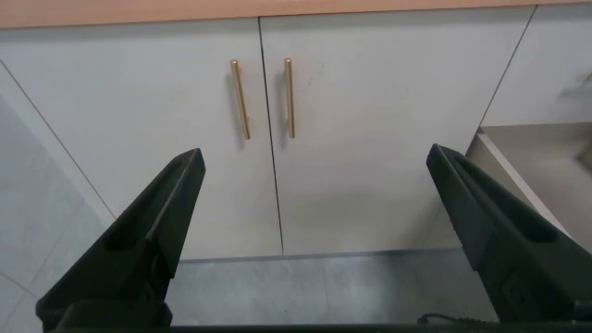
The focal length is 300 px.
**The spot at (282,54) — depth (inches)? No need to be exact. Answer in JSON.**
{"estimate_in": 18}

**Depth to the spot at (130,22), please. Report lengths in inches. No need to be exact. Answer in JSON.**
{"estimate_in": 16}

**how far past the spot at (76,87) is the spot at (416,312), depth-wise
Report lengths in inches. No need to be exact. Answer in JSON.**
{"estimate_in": 14}

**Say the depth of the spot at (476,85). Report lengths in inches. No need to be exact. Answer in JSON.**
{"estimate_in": 20}

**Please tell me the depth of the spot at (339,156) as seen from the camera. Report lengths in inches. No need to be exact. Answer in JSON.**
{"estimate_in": 24}

